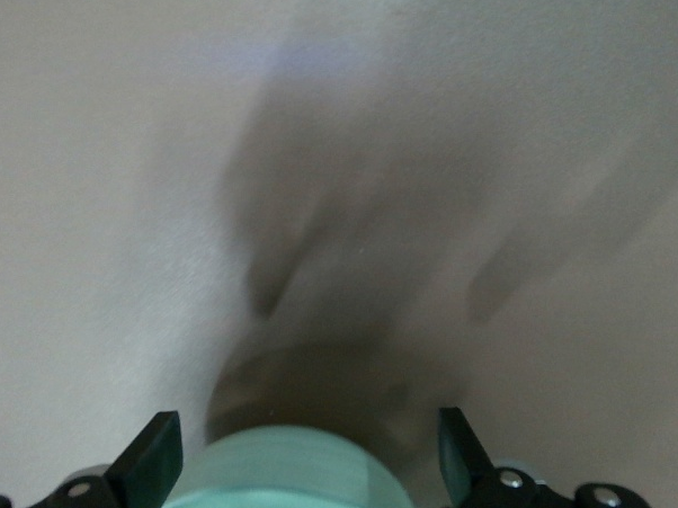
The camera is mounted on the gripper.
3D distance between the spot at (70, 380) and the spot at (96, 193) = 10.1 cm.
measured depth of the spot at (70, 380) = 21.2 cm.
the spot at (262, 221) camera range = 17.4 cm.
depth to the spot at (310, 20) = 14.4 cm.
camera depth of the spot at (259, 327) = 19.5 cm.
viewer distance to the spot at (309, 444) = 17.7 cm.
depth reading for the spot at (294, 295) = 18.8 cm.
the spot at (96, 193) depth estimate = 17.2 cm.
